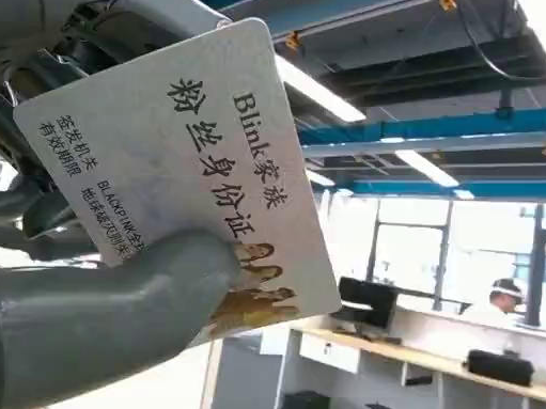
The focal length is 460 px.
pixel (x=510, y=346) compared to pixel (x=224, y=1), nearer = pixel (x=510, y=346)
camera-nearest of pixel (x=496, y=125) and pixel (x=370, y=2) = pixel (x=370, y=2)
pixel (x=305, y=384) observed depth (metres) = 2.66
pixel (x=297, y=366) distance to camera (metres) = 2.67
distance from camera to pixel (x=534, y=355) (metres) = 2.17
